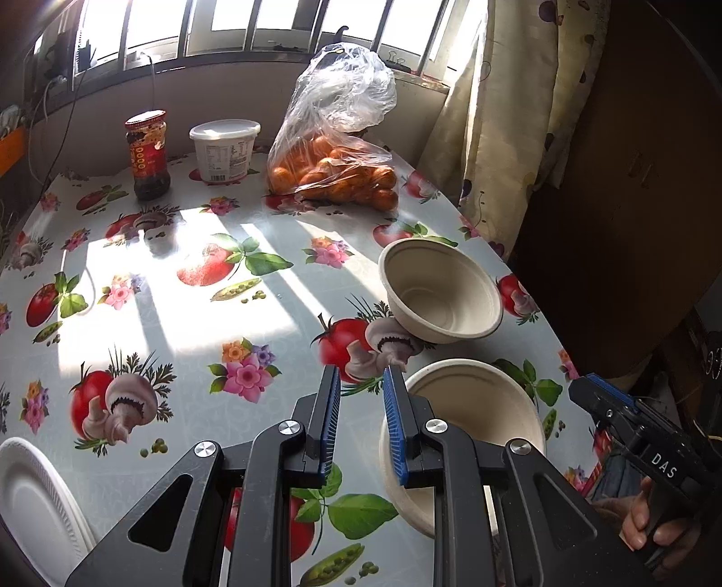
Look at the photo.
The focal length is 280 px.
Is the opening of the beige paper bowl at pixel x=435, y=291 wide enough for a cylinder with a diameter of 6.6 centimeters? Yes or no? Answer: Yes.
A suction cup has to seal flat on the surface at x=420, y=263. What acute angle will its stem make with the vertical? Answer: ~58°.
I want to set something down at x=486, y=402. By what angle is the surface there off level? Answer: ~58°.
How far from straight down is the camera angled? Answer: ~44°.
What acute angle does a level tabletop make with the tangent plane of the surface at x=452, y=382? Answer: ~52°.
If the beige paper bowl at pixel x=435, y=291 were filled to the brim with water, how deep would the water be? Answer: ~4.7 centimeters.
